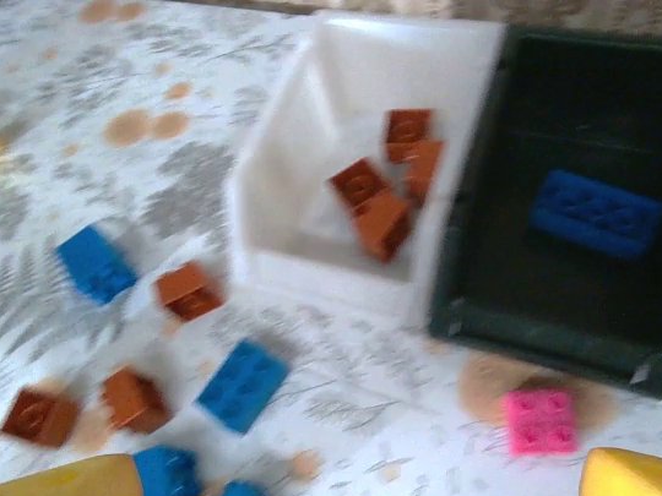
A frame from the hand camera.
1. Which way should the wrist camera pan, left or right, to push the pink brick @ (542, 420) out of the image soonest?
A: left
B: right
A
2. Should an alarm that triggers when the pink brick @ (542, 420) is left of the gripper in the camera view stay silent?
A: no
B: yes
B
